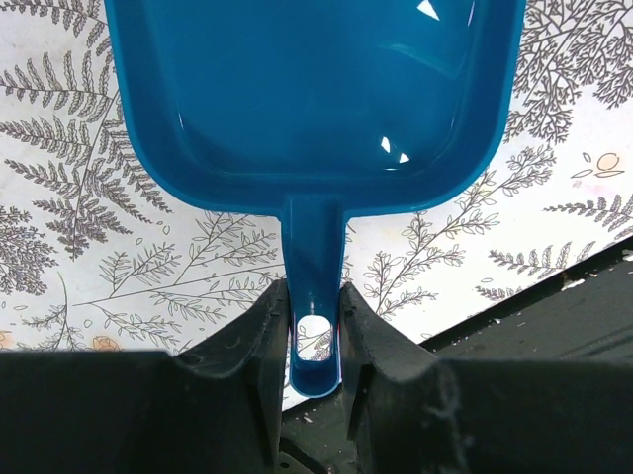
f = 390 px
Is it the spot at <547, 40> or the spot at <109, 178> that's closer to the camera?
Should be the spot at <547, 40>.
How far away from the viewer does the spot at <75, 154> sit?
That's 16.9 centimeters.
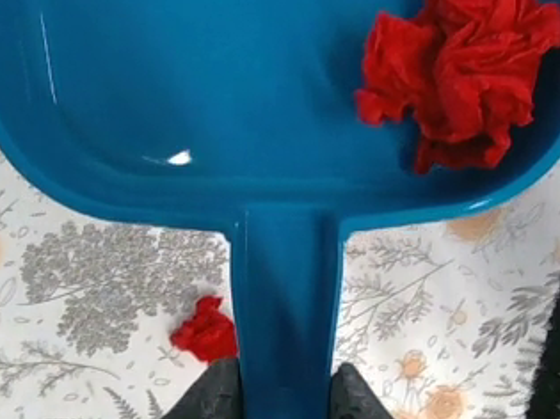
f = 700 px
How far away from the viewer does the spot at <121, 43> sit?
That's 15.0 centimeters.
